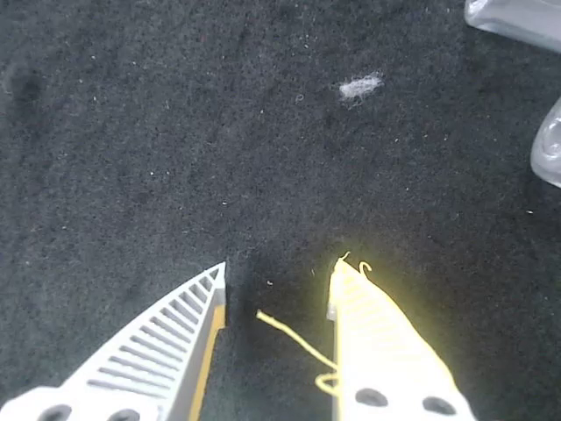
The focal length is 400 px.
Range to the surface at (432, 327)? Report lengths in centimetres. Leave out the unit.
15.3
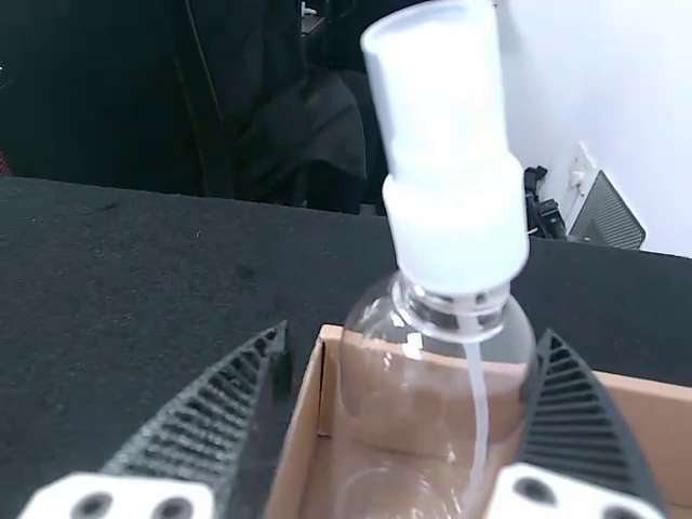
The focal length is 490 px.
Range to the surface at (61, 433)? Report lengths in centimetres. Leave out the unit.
16.9
